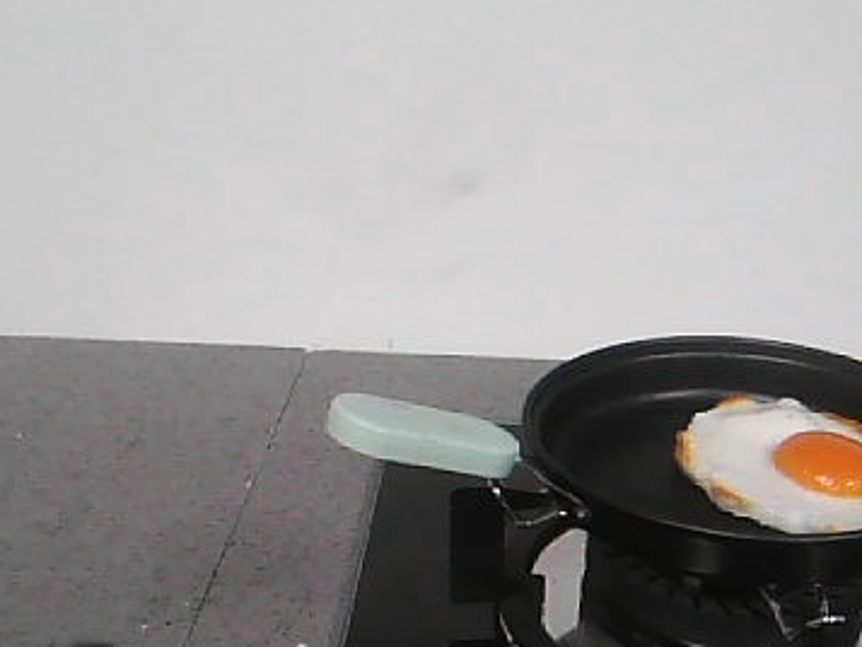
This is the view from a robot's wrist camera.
**How long is the pale green handle in actual size? No need to be exact.**
About 6 cm, I think.

**The pale green handle at <375, 426> from the black frying pan at <607, 414>, distance? No need to be exact.**
Close to 15 cm.

